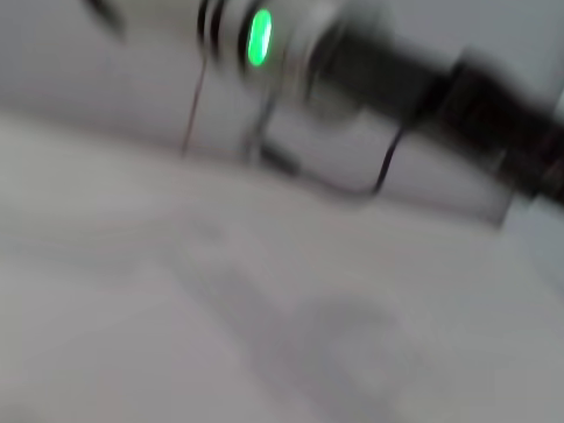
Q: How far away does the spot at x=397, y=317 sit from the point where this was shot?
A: 0.533 m
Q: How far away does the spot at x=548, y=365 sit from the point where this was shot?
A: 0.538 m
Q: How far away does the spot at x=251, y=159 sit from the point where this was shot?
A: 0.737 m
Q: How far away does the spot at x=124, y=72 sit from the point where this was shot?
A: 0.682 m
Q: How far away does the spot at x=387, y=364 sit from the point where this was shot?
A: 0.475 m
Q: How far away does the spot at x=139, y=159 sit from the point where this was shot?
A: 0.663 m
